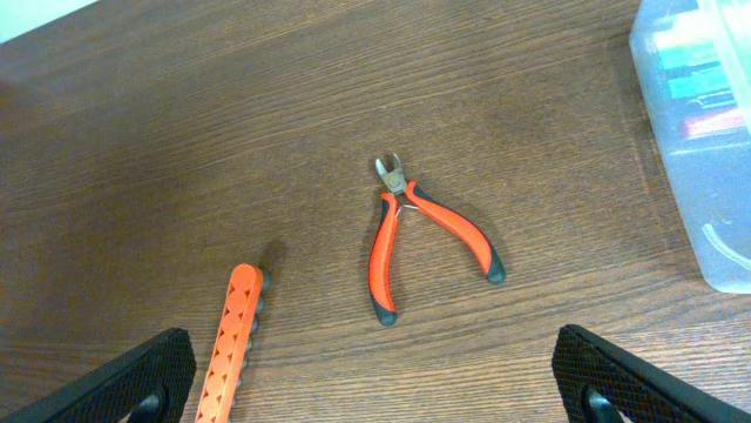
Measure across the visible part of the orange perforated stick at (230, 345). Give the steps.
Actual size ≈ 2.0 cm
Edge pixels: (216, 341), (245, 350)
Size in pixels = √((245 - 216)² + (350 - 341)²) = 30 px
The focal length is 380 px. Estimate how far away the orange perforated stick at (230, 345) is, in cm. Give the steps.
Depth = focal length × actual size / size in pixels = 380 × 2.0 / 30 = 25.3 cm
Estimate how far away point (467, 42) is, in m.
0.274
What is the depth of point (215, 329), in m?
0.274
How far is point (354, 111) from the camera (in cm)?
28.8
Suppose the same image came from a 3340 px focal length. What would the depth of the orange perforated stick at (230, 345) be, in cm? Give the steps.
Depth = focal length × actual size / size in pixels = 3340 × 2.0 / 30 = 222.7 cm
